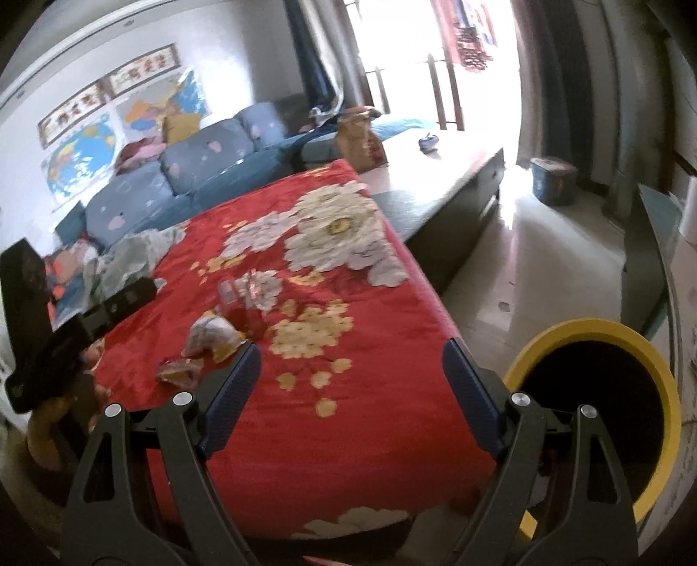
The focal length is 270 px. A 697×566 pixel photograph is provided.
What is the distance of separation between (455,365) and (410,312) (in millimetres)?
148

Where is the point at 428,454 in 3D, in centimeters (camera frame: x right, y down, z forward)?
(5.3, 11.7, 14.4)

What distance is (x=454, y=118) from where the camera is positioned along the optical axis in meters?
1.989

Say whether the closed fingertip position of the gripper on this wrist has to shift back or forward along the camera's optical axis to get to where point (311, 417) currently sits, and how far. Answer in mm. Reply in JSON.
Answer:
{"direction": "forward", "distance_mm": 60}

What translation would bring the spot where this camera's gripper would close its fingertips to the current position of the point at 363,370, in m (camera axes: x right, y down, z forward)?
(0.011, 0.040, 0.082)

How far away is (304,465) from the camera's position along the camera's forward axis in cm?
15.8

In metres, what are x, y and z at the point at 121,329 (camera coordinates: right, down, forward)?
(-0.423, 0.097, 0.360)

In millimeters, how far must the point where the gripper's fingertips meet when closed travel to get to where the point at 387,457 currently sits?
91

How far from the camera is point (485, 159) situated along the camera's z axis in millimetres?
949

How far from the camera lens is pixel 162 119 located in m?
1.970

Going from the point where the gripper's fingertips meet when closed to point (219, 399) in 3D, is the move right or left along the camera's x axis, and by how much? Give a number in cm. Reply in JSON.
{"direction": "left", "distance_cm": 4.2}

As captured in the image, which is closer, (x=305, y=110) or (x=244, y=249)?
(x=244, y=249)

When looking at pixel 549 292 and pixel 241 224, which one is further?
pixel 549 292

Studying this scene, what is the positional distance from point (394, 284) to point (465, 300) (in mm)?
807

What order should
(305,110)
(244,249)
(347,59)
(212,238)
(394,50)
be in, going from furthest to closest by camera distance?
(305,110), (347,59), (394,50), (212,238), (244,249)

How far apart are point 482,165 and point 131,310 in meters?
1.136

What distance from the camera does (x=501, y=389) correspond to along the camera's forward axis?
75 millimetres

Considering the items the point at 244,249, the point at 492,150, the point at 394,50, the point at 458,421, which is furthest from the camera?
the point at 394,50

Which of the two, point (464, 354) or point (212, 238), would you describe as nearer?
point (464, 354)

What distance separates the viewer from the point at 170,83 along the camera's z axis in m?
1.853

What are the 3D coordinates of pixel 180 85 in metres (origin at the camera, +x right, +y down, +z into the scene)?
(-1.850, -2.108, 1.931)

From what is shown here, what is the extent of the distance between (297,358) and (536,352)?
252mm

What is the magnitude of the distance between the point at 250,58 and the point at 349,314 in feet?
11.795

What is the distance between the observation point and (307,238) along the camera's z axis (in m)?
0.402

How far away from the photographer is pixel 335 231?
15.44 inches

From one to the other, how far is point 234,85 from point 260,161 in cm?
144.3

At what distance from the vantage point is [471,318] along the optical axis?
0.899 meters
